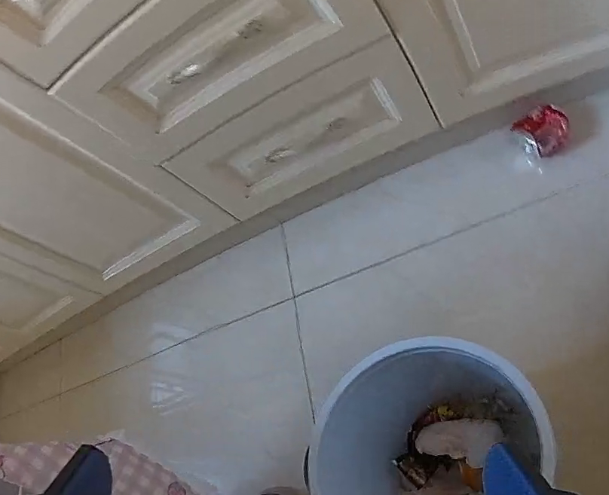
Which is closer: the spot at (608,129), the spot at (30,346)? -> The spot at (608,129).
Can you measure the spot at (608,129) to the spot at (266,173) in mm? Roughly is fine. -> 603mm.
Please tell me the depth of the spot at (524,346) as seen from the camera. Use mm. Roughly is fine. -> 617mm.
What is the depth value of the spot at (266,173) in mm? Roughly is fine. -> 769mm.
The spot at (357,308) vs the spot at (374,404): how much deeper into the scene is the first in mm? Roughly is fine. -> 275mm.
